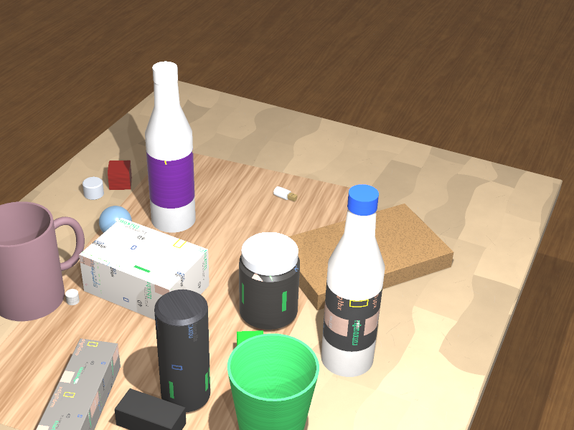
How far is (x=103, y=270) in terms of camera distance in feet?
3.47

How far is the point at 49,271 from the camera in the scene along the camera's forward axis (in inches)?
40.81

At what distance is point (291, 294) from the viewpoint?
1.03 metres

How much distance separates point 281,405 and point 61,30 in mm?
2663

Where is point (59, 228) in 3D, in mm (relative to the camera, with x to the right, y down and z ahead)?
(-304, 19, 1197)

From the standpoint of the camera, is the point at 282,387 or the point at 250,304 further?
the point at 250,304

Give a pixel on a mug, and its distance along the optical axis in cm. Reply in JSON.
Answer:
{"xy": [32, 260], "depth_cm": 100.8}

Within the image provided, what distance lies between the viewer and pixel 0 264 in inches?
39.49

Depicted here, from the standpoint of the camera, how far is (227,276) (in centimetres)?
113.0

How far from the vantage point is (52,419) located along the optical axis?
0.89 meters

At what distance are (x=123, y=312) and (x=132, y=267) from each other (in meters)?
0.06

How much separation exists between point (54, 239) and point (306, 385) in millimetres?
349

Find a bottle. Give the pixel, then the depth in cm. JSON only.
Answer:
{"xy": [354, 289], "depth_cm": 92.2}

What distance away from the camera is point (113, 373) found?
975 millimetres

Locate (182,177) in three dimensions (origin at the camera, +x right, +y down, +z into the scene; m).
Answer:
(-0.134, -0.048, 1.151)

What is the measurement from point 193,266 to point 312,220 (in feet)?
0.76

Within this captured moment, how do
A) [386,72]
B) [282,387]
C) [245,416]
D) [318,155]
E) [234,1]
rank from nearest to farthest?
[245,416] → [282,387] → [318,155] → [386,72] → [234,1]

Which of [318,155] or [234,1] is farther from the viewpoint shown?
[234,1]

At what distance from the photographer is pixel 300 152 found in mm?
1367
